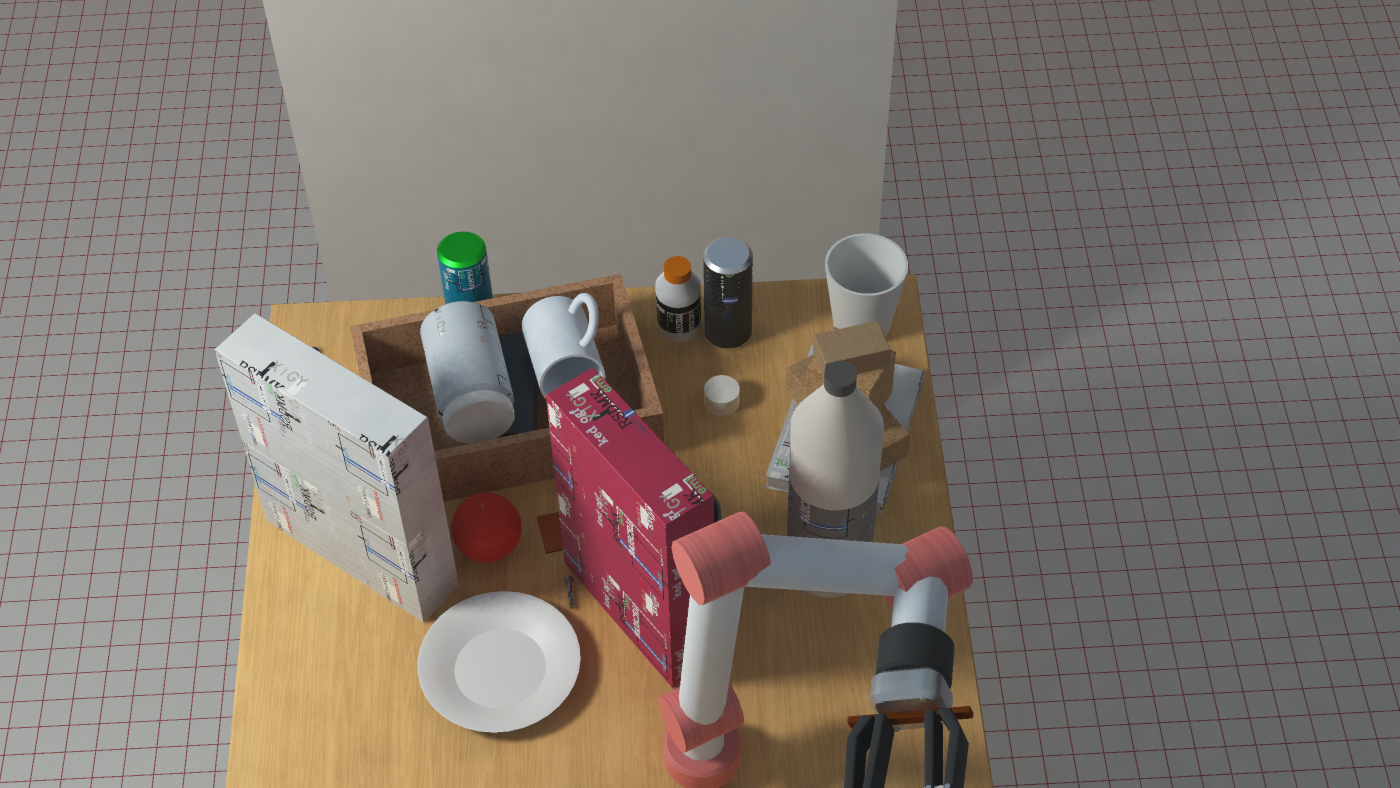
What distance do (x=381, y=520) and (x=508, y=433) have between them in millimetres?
241

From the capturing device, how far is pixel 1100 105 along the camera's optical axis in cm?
379.2

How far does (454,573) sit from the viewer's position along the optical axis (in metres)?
2.166

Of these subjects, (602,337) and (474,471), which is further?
(602,337)

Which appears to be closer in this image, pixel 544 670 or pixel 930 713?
pixel 930 713

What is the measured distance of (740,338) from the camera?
2362 mm

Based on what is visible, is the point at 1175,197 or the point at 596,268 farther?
the point at 1175,197

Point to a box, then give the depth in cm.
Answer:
[853,347], 216.7 cm

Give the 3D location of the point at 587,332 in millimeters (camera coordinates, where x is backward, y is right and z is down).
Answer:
(-2219, -117, -64)

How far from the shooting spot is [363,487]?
201.9cm

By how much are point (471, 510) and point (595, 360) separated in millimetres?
204

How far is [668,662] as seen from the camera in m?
2.078

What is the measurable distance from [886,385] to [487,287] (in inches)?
17.83

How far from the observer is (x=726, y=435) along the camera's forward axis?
2302 millimetres

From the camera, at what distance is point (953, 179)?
12.090 ft

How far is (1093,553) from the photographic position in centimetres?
320.6

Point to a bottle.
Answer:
(835, 462)

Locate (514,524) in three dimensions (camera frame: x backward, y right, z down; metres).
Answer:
(-2.173, -0.189, 0.133)

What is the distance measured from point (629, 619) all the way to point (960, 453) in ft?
4.288
